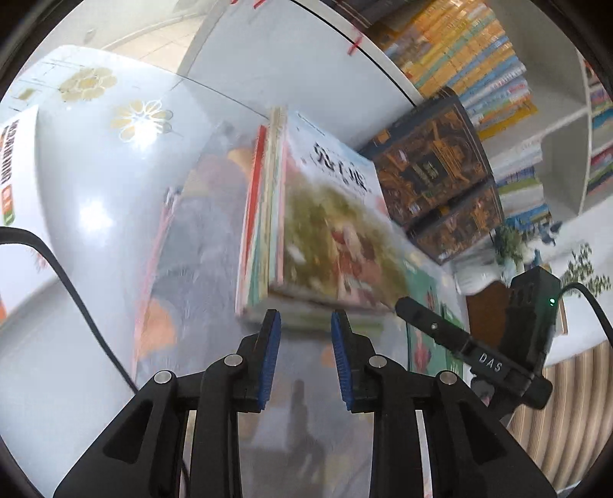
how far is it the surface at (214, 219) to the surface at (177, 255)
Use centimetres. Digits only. 4.9
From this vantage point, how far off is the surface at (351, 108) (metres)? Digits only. 0.276
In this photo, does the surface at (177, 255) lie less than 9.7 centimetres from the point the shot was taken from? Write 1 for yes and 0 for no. 0
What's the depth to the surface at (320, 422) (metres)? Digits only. 0.177
